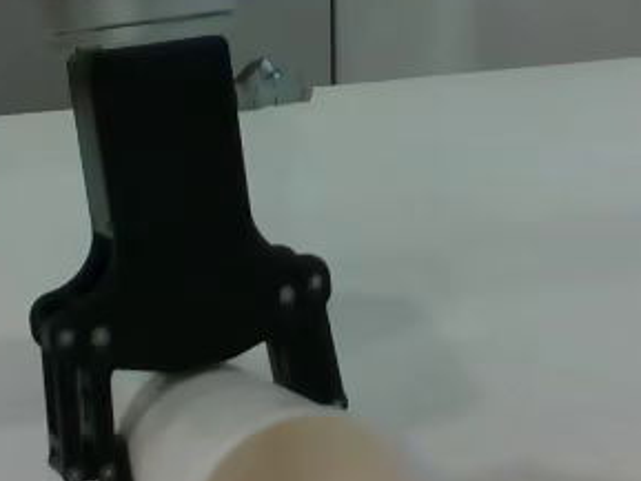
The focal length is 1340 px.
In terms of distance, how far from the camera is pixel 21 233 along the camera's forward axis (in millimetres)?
626

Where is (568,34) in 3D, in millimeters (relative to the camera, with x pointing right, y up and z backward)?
(242, 201, -1315)

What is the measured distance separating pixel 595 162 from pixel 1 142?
1.052ft

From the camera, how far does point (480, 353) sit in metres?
0.538

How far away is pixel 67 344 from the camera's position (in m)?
0.362

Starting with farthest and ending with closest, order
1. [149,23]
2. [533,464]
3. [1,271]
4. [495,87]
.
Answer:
[495,87]
[1,271]
[533,464]
[149,23]

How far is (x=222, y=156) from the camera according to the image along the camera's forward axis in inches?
14.35

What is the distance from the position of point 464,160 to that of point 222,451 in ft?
1.282

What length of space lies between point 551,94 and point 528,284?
0.251 meters

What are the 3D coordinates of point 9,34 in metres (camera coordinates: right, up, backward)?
(-0.463, 0.308, -1.980)

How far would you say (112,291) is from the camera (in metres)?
0.363

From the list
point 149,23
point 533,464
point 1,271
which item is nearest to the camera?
point 149,23

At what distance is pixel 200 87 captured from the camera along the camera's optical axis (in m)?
0.356

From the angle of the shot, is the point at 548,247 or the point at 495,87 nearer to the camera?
the point at 548,247

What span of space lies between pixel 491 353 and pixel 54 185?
0.256 metres

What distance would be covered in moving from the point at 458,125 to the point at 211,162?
41.8 centimetres

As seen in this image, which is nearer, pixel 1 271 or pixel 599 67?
pixel 1 271

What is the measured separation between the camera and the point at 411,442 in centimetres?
48.3

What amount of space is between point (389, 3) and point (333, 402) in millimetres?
1410

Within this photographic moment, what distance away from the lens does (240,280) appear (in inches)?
14.88

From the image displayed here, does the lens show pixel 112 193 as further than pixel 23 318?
No

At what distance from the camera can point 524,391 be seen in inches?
20.29

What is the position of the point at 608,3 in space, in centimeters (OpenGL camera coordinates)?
(26.4, 21.8, -124.1)
